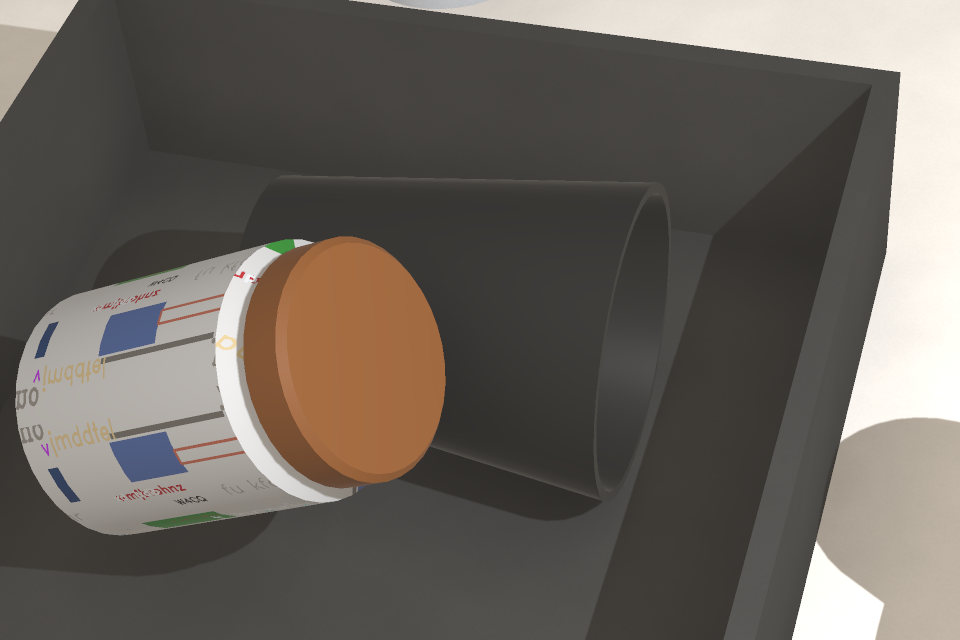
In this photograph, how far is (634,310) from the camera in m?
0.695

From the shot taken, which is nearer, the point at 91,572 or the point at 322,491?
the point at 322,491

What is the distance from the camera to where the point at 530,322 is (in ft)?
2.025

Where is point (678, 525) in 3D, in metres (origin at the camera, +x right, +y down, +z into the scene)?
(0.057, 0.059, 0.666)

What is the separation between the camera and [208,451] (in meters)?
0.578

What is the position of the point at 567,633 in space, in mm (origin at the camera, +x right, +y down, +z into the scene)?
(24, 87, 642)

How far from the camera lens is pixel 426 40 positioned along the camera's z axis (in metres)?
0.722

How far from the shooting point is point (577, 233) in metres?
0.623

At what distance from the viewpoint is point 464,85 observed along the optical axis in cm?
73.1

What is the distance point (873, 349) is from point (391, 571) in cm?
16.7

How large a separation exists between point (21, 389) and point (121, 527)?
4.6cm

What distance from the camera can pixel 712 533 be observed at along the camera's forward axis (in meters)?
0.663

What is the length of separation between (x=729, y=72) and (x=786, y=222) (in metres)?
0.062

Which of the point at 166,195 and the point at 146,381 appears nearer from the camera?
the point at 146,381

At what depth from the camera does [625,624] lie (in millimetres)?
643

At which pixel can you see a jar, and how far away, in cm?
[231,387], 56.8 cm

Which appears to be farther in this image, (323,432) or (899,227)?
(899,227)

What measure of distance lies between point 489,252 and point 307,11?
0.140 m
